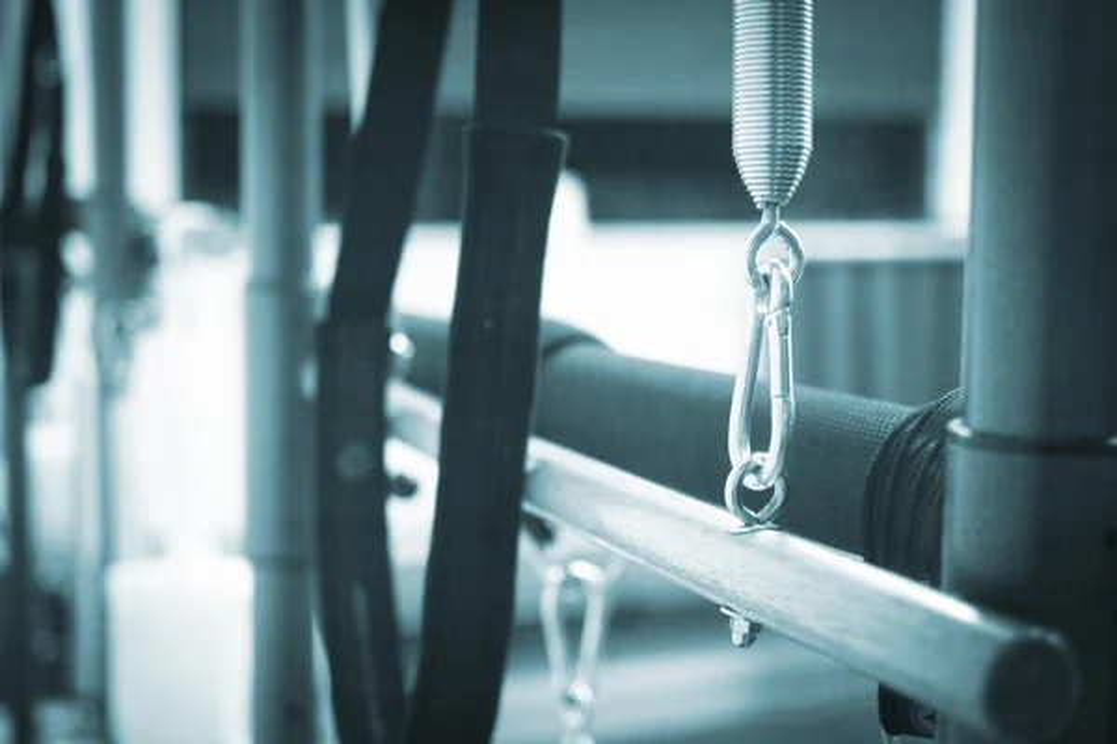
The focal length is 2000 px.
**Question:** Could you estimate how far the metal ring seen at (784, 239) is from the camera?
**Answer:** 63.0 centimeters.

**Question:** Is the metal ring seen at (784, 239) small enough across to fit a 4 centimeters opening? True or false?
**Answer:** True.

